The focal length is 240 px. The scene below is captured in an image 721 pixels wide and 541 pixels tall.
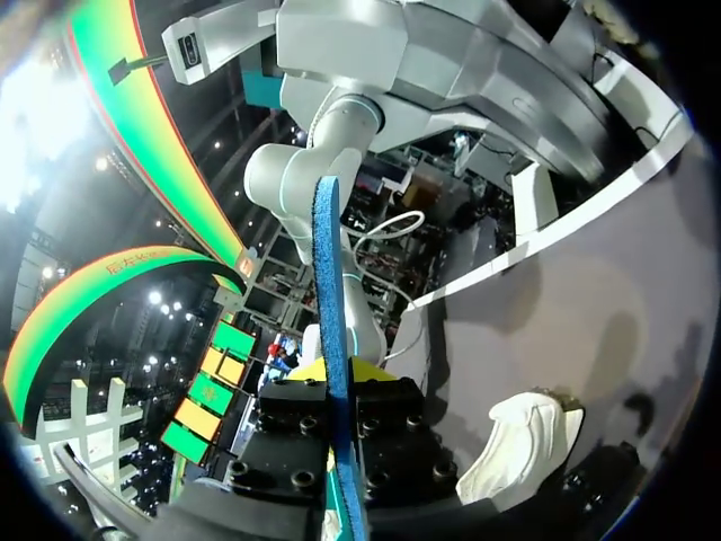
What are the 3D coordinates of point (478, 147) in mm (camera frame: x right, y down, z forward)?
(555, -542, 846)

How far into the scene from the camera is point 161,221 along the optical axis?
370.7cm

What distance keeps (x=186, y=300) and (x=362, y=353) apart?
245.08 inches

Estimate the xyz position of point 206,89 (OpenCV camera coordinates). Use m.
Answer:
(-2.863, -3.541, 2.998)

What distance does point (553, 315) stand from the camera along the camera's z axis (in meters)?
0.262

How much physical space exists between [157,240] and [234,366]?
11.474 ft

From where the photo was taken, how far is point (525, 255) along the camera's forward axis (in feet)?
1.268

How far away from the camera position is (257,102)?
6.740 feet

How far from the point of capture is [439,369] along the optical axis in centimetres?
53.9

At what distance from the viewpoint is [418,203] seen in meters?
3.324

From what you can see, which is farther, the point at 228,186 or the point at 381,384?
the point at 228,186

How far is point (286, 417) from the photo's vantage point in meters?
0.069

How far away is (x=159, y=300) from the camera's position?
13.127ft

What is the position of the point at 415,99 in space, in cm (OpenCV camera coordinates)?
(12.9, -34.9, 38.7)

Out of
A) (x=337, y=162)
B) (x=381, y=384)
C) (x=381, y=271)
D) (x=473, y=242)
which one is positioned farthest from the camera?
(x=381, y=271)

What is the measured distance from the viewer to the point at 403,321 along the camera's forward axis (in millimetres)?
982

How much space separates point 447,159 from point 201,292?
638.0cm

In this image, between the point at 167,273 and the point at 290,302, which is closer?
the point at 290,302

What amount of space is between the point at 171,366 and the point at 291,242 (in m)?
5.716

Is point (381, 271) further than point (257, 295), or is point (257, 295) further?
point (381, 271)

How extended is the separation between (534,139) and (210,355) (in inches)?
286.32

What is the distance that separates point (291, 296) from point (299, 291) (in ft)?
0.314

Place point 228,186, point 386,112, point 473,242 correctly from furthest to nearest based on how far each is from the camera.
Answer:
point 228,186 > point 473,242 > point 386,112
